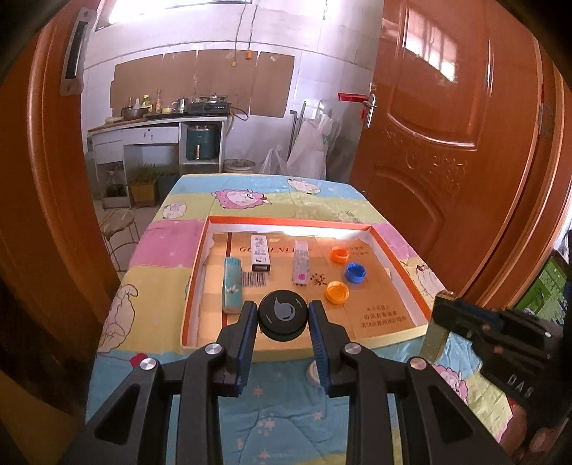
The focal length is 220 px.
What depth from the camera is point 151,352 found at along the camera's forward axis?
0.18 metres

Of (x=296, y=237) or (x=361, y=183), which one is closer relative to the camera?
(x=296, y=237)

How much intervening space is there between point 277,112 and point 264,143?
0.35 metres

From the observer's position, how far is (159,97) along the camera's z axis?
1427mm

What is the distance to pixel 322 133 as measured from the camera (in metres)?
1.31

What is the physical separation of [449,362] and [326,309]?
0.20 meters

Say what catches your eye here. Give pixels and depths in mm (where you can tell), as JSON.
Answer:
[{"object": "pale cap", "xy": [312, 374]}, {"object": "pink-ended lighter", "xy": [301, 261], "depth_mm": 293}, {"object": "orange-rimmed cardboard tray", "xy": [286, 224], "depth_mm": 371}, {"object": "teal lighter", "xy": [231, 286], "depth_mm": 252}, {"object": "pastel cartoon cloth", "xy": [179, 247], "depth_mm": 315}, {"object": "blue cap", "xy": [356, 273], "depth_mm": 309}]

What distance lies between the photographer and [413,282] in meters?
0.28

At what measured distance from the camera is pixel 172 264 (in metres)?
0.28

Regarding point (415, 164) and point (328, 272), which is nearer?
point (328, 272)

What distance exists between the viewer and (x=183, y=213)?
1.322ft

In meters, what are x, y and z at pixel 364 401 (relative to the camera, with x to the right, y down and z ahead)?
(0.025, 0.047, 0.052)

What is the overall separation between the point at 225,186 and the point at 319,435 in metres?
0.54

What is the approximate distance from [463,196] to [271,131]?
1.79 meters

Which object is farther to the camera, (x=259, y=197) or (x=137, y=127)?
(x=137, y=127)

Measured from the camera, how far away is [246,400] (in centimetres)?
16.6

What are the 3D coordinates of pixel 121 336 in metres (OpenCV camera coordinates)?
(-0.180, 0.095, 0.180)

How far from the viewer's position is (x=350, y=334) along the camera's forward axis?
24.0cm
